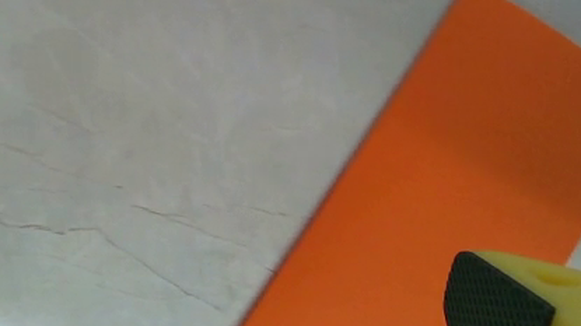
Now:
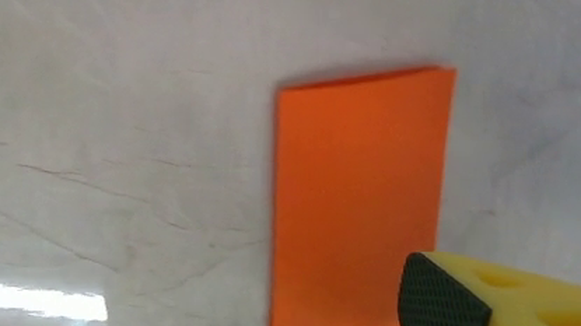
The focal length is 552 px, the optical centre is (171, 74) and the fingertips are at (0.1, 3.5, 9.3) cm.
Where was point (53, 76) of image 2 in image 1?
[160, 131]
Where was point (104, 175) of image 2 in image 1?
[205, 219]
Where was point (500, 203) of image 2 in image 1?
out of view
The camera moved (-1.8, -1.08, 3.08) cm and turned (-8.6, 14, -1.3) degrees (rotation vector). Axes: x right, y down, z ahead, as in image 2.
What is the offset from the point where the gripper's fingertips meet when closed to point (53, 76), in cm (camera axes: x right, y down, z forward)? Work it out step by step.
Same point in image 1: (160, 131)
Lens distortion: small
Corrected for the turn = (160, 131) rotated by (8.6, -14, 1.3) degrees = (21, 46)
Disparity in x = 21 − 53 = -32 px
Pixels from centre = 21 − 171 = -150 px
Depth = (focal length × move right − pixels from centre × move ahead) / disparity = (552 × (-1.8) − (-150) × 3.08) / (-32) = (-993.6 − (-462)) / (-32) = -531.6 / (-32) = 16.6 cm
Right of the camera = (x − centre x) × depth / focal length = (53 − 171) × 16.6 / 552 = -3.5 cm
Down from the camera = (y − centre y) × depth / focal length = (76 − 74) × 16.6 / 552 = 0.1 cm
Offset = (right, down, depth) − fingertips = (-3.5, 0.1, 16.6) − (0.1, 3.5, 9.3) = (-3.6, -3.4, 7.3) cm
Between the fingers? no
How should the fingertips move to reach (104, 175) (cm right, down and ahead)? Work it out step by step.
Same point in image 1: (205, 219)
Lens distortion: small
Corrected for the turn = (205, 219) rotated by (8.6, -14, 1.3) degrees = (67, 134)
Disparity in y = 134 − 175 = -41 px
Pixels from centre = 134 − 74 = 60 px
Depth = (focal length × move down − pixels from centre × move ahead) / disparity = (552 × (-1.08) − 60 × 3.08) / (-41) = (-596.16 − 184.8) / (-41) = -780.96 / (-41) = 19.0 cm
Right of the camera = (x − centre x) × depth / focal length = (104 − 171) × 19.0 / 552 = -2.3 cm
Down from the camera = (y − centre y) × depth / focal length = (175 − 74) × 19.0 / 552 = 3.5 cm
Offset = (right, down, depth) − fingertips = (-2.3, 3.5, 19.0) − (0.1, 3.5, 9.3) = (-2.4, 0.0, 9.7) cm
Between the fingers? no
